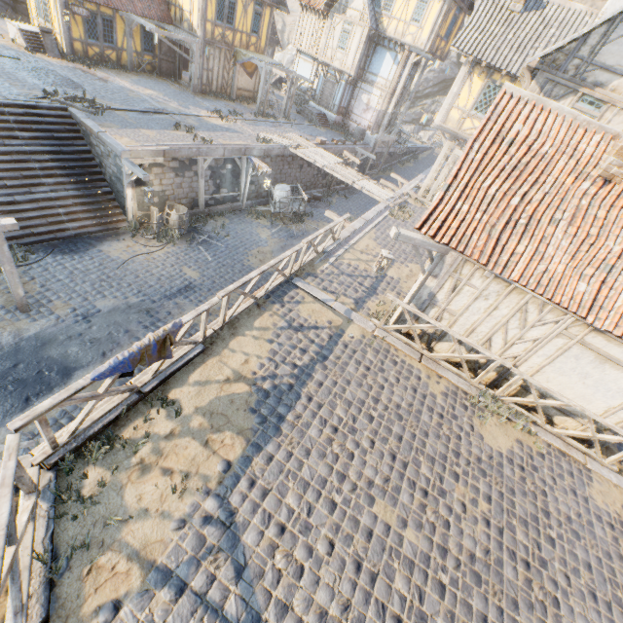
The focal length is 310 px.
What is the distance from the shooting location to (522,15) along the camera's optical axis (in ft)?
47.7

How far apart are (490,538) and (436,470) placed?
131 cm

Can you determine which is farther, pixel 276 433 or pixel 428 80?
pixel 428 80

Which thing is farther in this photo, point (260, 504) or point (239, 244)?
point (239, 244)

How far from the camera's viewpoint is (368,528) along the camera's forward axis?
5.11m

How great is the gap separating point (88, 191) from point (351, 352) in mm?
13141

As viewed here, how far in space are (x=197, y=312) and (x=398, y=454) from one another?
15.8ft

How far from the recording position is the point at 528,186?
7156mm

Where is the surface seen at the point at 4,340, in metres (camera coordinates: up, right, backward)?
(-0.80, -8.60, -8.72)

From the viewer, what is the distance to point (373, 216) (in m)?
14.9

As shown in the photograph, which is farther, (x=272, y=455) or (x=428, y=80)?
(x=428, y=80)

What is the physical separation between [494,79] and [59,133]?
19748mm

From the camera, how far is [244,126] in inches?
768

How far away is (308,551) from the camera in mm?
4629

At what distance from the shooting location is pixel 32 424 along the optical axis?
7496mm

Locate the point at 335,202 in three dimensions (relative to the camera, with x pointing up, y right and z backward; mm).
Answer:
(8346, 1834, -23953)

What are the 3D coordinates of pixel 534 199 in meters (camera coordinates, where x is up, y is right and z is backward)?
(2.59, 5.14, -7.16)

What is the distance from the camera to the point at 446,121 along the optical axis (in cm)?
1666

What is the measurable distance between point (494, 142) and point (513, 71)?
10862 millimetres

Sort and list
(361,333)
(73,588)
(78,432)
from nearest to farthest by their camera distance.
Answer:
(73,588) → (78,432) → (361,333)

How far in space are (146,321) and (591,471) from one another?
1331cm

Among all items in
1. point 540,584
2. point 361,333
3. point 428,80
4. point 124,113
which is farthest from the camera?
point 428,80

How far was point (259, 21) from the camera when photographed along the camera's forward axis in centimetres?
2175
